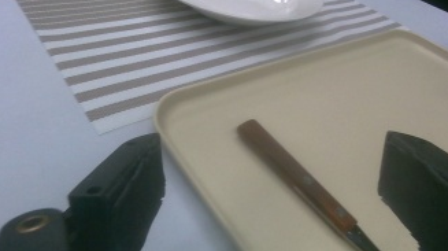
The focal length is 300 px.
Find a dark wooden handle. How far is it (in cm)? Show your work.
Position in the image: (255, 135)
Edges: (243, 124), (349, 229)
Span in pixels = √((349 - 243)² + (229 - 124)²) = 149 px
Actual span ≈ 9.9 cm
Distance from the camera = focal length · actual span / span in pixels = 300 · 9.9 / 149 = 19.9 cm
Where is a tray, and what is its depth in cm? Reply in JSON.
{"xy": [366, 87], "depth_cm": 30.0}
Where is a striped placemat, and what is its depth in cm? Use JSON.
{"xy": [134, 45], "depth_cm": 28.2}
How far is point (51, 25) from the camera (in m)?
0.28
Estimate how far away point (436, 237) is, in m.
0.07
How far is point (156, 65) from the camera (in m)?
0.27
